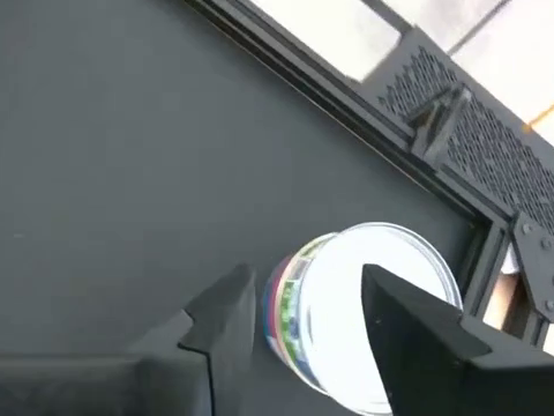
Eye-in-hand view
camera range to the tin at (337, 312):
16.3 cm.
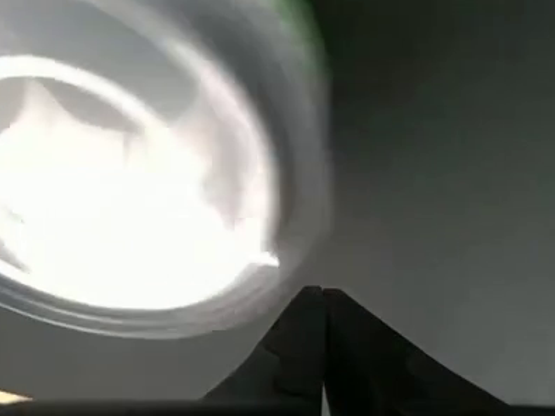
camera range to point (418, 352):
7.3 cm.
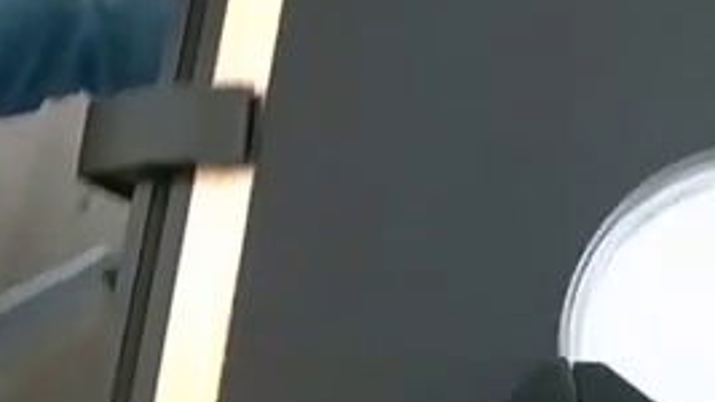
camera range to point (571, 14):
24.5 cm.
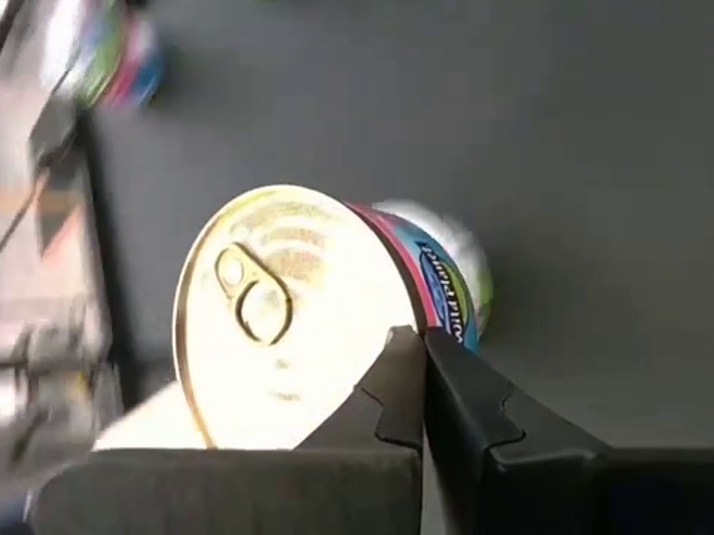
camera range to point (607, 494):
3.5 cm.
